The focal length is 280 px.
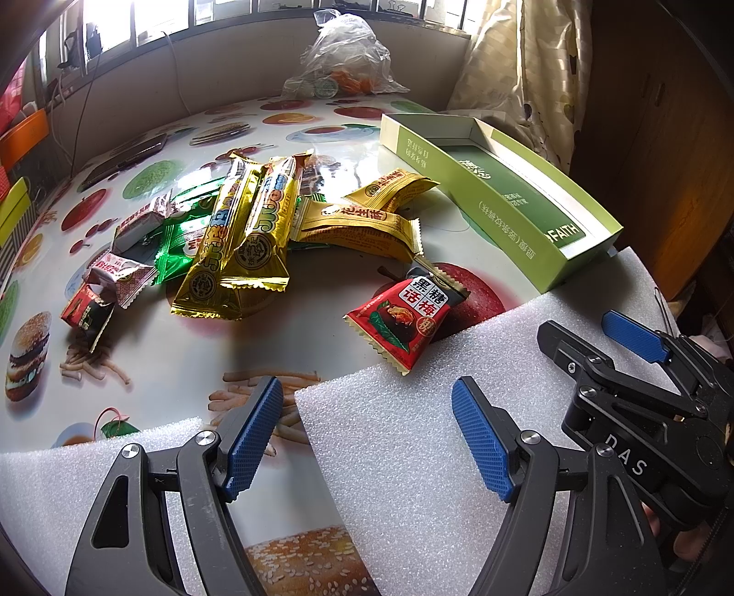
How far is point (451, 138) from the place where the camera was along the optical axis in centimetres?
31.3

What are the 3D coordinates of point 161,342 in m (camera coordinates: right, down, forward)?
(-0.114, 0.019, 0.127)

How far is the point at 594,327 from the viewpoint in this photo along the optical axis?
0.148 meters

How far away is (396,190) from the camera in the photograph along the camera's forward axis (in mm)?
189

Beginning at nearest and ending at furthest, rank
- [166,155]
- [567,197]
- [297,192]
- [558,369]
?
[558,369], [297,192], [567,197], [166,155]

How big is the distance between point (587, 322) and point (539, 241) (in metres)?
0.066

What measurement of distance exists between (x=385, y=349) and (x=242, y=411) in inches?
2.59

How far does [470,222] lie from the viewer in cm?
20.5

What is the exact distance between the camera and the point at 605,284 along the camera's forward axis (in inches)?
6.82

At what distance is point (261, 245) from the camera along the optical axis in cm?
12.8

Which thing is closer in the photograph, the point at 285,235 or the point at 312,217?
the point at 285,235

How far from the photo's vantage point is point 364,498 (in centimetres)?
9.3

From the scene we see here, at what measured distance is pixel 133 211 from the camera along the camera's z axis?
19.7cm

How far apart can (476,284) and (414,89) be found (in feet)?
2.348

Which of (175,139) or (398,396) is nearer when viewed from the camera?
(398,396)

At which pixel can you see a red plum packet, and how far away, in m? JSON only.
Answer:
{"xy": [406, 317], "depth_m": 0.132}

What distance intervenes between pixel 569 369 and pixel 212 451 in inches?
5.85

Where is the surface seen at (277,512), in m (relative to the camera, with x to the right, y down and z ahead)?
(-0.036, 0.083, 0.089)
